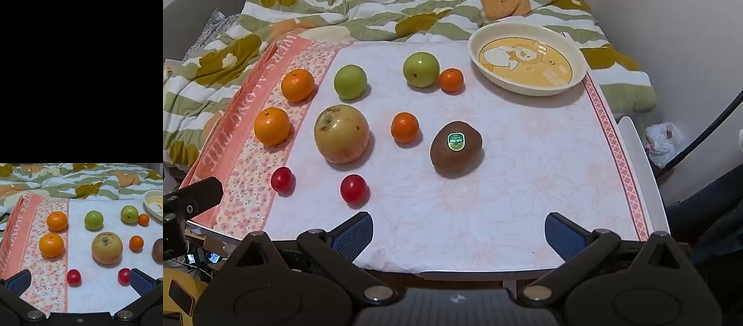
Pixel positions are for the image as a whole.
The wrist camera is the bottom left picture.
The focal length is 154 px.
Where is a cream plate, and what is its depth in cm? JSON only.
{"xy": [158, 218], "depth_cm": 44.2}
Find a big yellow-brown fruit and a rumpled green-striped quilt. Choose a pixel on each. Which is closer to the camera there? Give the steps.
Big yellow-brown fruit: pixel (107, 248), depth ≈ 31.5 cm
Rumpled green-striped quilt: pixel (39, 179), depth ≈ 103.8 cm
Depths: 31.5 < 103.8
Closer to the camera: big yellow-brown fruit
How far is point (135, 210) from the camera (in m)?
0.426
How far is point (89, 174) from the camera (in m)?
1.143
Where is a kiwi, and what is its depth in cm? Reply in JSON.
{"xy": [162, 250], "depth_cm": 32.6}
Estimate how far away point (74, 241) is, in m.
0.399
